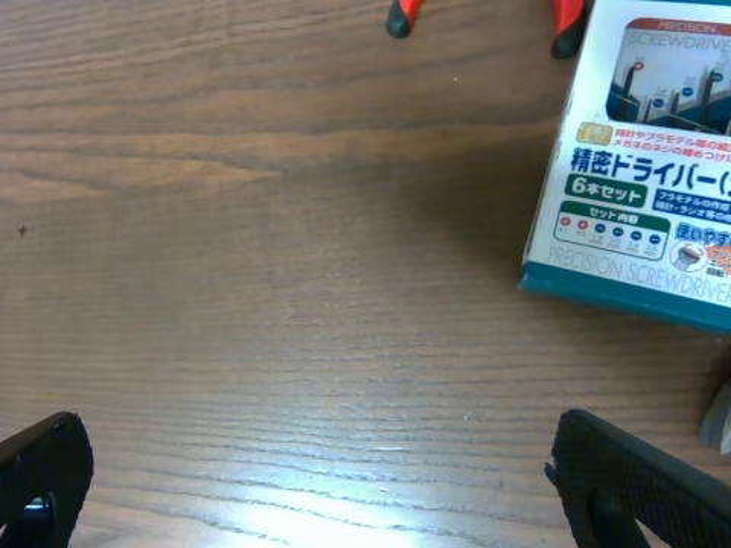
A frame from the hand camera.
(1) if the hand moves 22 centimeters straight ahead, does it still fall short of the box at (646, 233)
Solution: no
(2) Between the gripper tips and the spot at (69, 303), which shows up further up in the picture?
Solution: In the picture, the spot at (69, 303) appears further up.
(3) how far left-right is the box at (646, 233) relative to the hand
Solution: It's 127 millimeters right.
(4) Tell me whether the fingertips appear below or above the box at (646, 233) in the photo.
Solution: In the photo, the fingertips are below the box at (646, 233).
